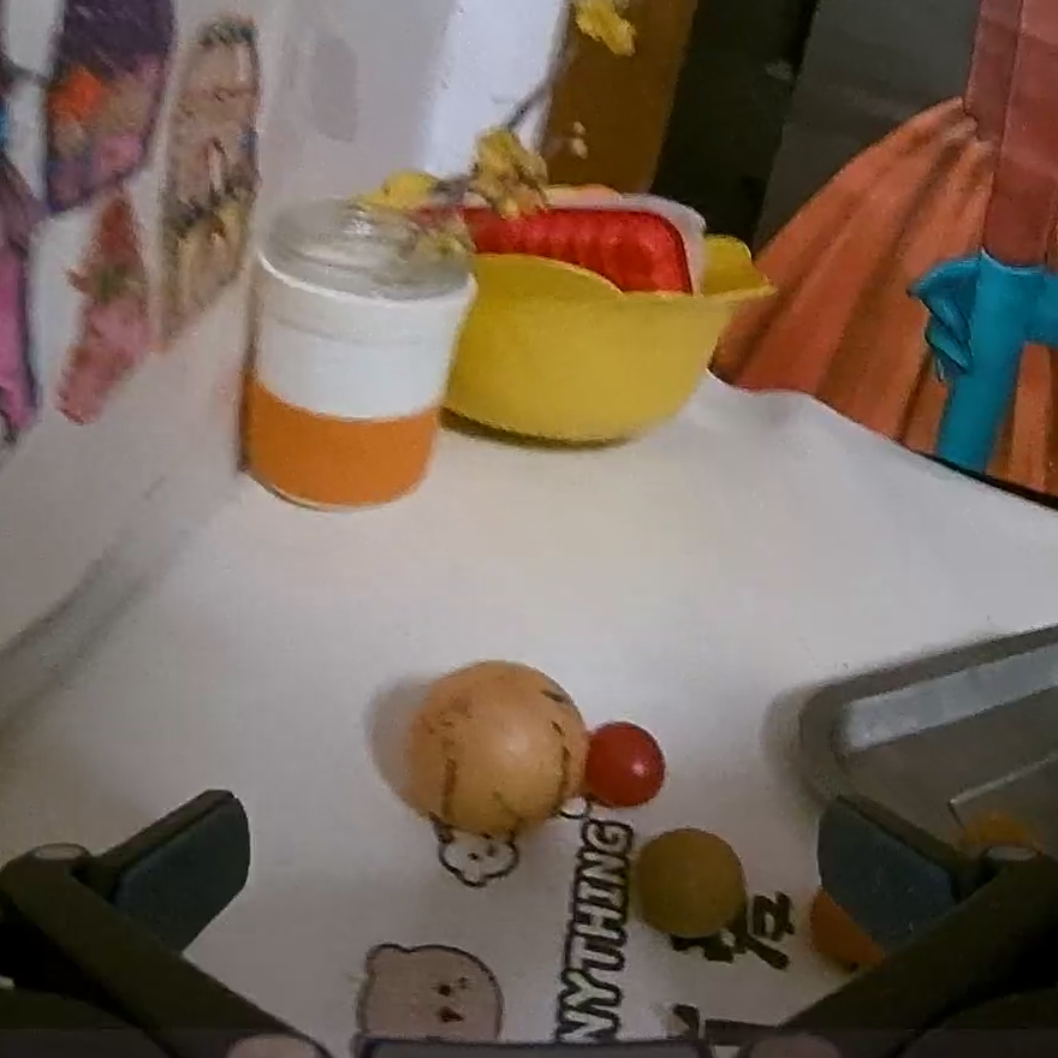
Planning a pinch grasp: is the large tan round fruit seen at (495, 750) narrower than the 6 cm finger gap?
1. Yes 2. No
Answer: 1.
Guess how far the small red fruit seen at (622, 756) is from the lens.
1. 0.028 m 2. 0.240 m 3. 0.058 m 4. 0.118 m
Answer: 2.
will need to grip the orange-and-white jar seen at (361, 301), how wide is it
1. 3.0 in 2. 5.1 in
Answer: 1.
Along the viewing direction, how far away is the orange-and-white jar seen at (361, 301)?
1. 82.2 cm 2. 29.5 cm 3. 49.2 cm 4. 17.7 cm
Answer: 2.
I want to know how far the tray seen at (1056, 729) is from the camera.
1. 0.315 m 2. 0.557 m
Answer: 1.
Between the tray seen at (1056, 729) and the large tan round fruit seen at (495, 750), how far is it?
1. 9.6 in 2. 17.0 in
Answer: 1.
